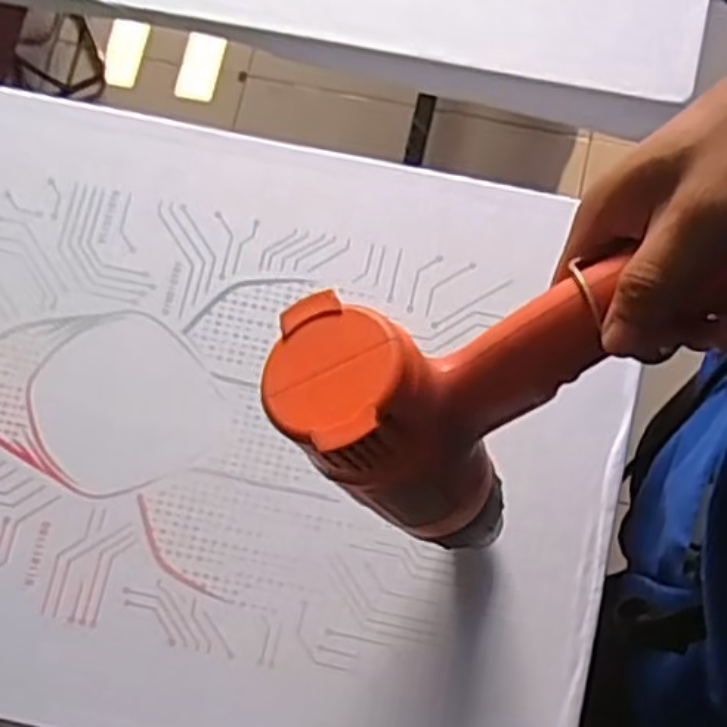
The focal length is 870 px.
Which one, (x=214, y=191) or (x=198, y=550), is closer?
(x=198, y=550)

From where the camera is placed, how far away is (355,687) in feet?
1.649

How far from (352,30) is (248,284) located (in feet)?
0.646

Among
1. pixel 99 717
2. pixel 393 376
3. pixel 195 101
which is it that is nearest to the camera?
pixel 393 376

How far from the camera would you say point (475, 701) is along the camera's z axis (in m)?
0.496

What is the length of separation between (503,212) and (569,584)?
24.7 cm

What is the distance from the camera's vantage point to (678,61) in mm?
628

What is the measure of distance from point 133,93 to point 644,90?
4.262ft

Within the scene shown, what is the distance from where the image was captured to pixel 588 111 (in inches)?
25.39

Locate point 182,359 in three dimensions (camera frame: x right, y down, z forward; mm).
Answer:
(-117, 0, 575)

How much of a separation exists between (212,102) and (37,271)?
1.187 meters

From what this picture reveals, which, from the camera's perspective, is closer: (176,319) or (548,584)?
(548,584)

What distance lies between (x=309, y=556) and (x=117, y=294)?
0.215 metres

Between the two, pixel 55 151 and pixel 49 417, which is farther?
pixel 55 151

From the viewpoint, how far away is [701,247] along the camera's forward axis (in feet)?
1.041

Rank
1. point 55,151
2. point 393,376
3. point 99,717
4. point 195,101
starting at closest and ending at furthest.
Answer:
point 393,376 < point 99,717 < point 55,151 < point 195,101

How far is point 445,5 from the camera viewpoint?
64.6 cm

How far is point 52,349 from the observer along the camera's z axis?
1.905ft

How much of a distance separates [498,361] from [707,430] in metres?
0.192

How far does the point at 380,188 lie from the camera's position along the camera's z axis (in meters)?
0.600

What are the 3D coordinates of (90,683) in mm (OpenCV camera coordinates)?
(-165, 193, 510)

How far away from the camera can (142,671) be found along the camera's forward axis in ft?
1.674

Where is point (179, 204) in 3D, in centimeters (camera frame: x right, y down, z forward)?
(-12.2, -10.3, 60.9)
